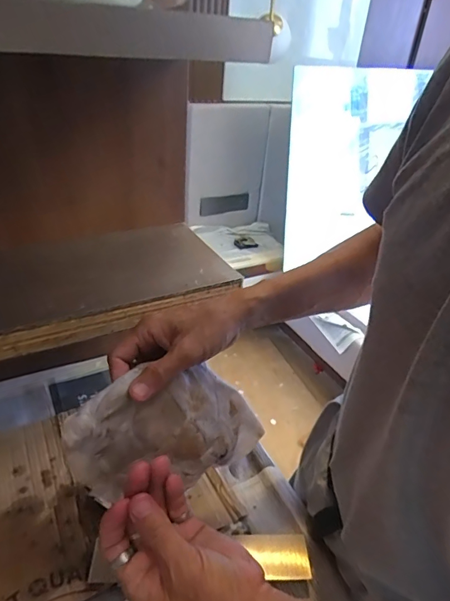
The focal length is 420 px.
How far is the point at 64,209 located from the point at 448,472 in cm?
55.2

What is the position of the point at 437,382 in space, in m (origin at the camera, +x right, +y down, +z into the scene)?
(0.116, 0.045, 0.227)

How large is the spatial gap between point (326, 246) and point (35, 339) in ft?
4.992

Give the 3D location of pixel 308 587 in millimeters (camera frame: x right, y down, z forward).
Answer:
(92, 314, 455)

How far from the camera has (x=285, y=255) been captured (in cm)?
167.9

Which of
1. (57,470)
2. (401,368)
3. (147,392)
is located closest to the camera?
(401,368)

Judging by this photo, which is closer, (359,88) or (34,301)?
(34,301)

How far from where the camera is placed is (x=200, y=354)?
0.364m

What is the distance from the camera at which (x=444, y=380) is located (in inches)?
8.77

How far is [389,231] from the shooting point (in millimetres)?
283

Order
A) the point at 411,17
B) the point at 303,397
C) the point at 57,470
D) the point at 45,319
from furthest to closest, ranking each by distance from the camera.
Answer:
1. the point at 411,17
2. the point at 303,397
3. the point at 57,470
4. the point at 45,319

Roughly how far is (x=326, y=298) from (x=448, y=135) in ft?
0.740

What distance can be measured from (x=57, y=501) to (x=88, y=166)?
0.431 m

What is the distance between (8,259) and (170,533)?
0.449m

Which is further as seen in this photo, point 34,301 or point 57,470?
point 57,470

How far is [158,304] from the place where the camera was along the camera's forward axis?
51.0cm

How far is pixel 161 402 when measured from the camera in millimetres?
363

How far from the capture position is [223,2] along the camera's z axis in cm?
174.7

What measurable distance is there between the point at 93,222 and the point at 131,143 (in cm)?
14.1

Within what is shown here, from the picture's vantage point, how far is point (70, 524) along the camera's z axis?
50.4cm

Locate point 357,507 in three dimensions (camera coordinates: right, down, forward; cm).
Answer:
(10.8, 16.8, 33.8)

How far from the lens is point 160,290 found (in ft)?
1.709
